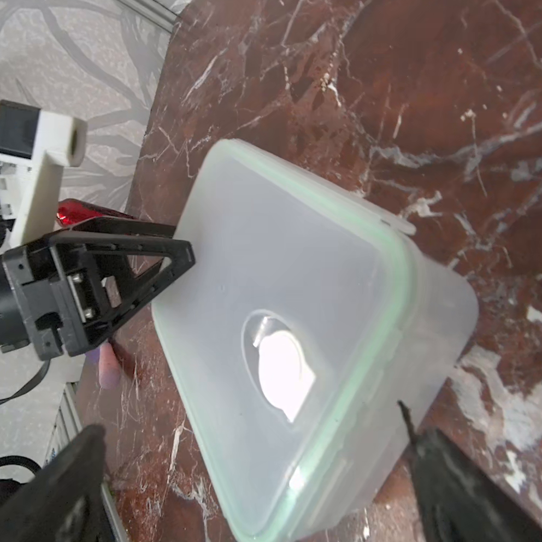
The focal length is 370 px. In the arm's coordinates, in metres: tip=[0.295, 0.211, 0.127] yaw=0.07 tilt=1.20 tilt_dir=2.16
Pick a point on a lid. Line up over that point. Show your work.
Lid: at (277, 320)
Going straight down, the gripper lands at: (473, 441)
Offset right in the picture ≈ -0.041 m
Offset up in the picture ≈ 0.044 m
Picture right, in the arm's axes = (cos(yaw), sin(yaw)) = (cos(0.07), sin(0.07)) = (0.998, 0.070)
Picture up, in the arm's axes = (-sin(yaw), cos(yaw)) = (-0.070, 0.998)
Move = offset right × picture right + offset up × picture up = -0.041 × (0.998, 0.070) + 0.044 × (-0.070, 0.998) = (-0.044, 0.041) m
Target = tip + move = (0.295, 0.211) + (-0.044, 0.041) = (0.251, 0.252) m
Length of the move = √((-0.044)² + 0.041²) = 0.060 m
Already lined up (within 0.02 m)? 0.060 ≥ 0.02, so no
